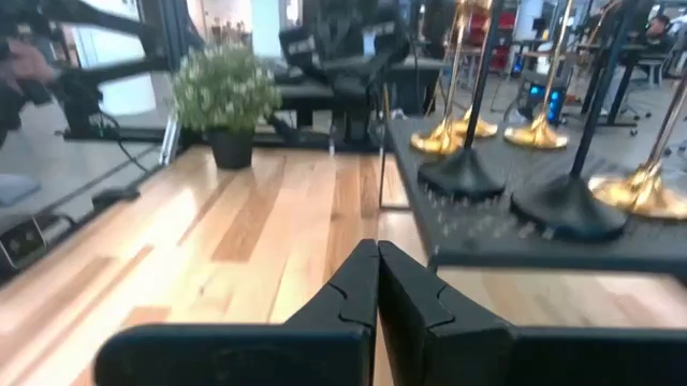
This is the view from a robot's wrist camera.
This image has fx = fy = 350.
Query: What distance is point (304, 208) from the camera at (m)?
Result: about 0.532m
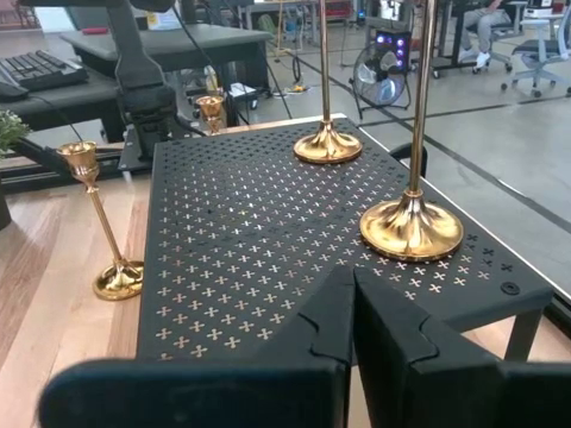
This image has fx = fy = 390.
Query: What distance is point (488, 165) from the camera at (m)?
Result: about 2.374m
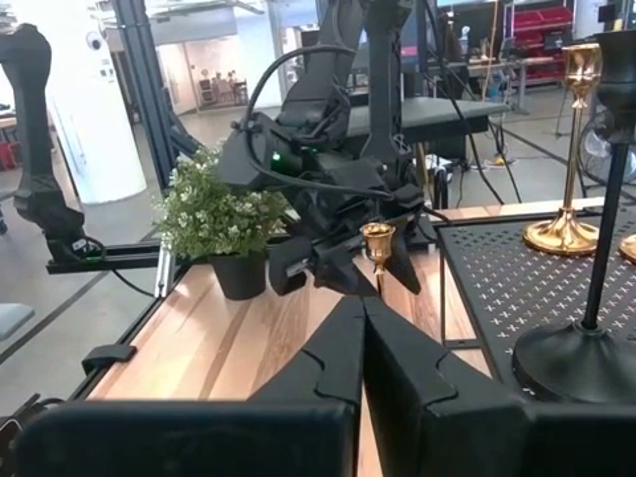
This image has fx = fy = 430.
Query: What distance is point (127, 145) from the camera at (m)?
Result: about 3.718m
